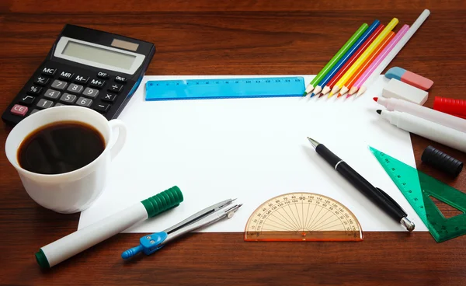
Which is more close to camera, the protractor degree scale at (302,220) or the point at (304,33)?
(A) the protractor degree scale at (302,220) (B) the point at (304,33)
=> (A)
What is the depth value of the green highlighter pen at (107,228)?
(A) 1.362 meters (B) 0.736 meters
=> (B)
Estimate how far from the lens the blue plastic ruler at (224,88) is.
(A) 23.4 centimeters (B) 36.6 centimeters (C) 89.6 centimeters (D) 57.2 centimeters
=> (C)
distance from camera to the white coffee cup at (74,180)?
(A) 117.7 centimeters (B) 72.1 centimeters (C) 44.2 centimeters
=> (B)
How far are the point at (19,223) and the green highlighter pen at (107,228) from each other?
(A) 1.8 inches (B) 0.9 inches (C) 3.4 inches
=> (C)
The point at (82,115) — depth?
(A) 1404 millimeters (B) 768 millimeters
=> (B)
